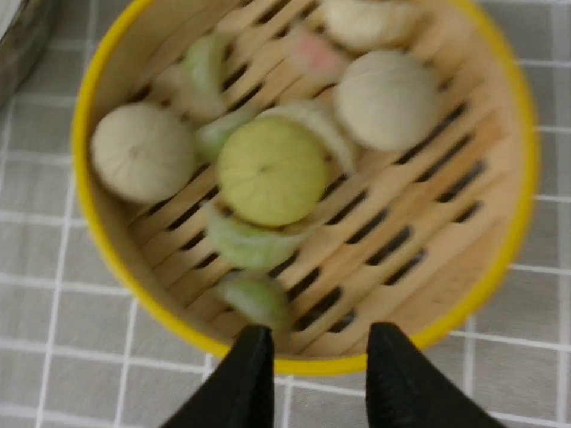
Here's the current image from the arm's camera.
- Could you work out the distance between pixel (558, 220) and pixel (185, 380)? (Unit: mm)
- 226mm.
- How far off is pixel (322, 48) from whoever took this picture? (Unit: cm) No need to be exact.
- 29cm.
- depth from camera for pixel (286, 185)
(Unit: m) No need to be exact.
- 0.26m.
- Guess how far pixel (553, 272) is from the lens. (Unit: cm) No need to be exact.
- 28cm.
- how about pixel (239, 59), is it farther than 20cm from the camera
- Yes.
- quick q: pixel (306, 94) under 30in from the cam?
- Yes.
